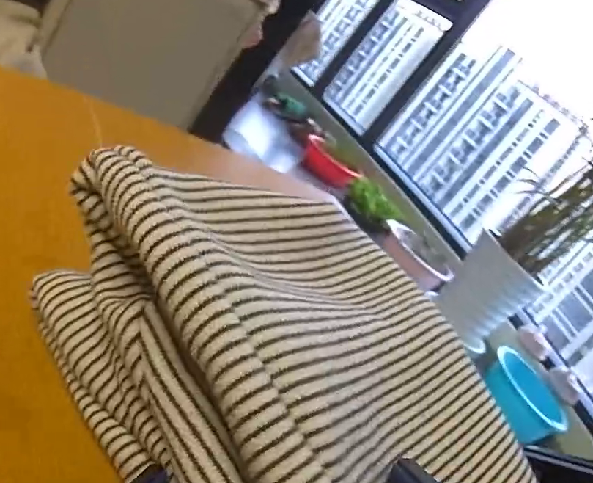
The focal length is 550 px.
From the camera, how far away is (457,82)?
280.8 centimetres

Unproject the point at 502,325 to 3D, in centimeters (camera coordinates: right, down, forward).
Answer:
(82.0, 31.1, 206.5)

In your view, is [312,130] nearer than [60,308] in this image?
No

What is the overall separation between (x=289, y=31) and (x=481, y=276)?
1.07 m

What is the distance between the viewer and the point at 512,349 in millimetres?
1894

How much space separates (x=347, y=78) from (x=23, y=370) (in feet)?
11.44

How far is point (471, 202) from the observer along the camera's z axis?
265.1 centimetres

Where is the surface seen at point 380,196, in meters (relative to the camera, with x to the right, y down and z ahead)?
(0.397, -0.221, 2.619)

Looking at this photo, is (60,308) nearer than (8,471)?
No

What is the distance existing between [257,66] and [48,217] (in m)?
1.20

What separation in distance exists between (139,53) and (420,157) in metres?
2.44

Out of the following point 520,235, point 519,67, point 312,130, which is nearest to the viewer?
point 520,235

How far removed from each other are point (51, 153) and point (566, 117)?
2514 mm

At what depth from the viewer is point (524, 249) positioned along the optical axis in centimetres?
185.8

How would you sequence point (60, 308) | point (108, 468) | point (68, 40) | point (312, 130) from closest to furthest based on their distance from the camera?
point (108, 468), point (60, 308), point (68, 40), point (312, 130)

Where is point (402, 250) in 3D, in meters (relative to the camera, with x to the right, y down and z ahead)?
(0.427, 0.031, 2.214)

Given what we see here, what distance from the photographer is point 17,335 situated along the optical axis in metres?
0.18

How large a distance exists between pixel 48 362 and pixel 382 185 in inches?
106.47

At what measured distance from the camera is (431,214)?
8.909 ft

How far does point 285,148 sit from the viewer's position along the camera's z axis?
285.4 centimetres

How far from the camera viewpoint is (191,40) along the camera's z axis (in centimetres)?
67.6

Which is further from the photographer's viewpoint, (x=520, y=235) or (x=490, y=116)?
(x=490, y=116)

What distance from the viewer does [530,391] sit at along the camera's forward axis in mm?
1807
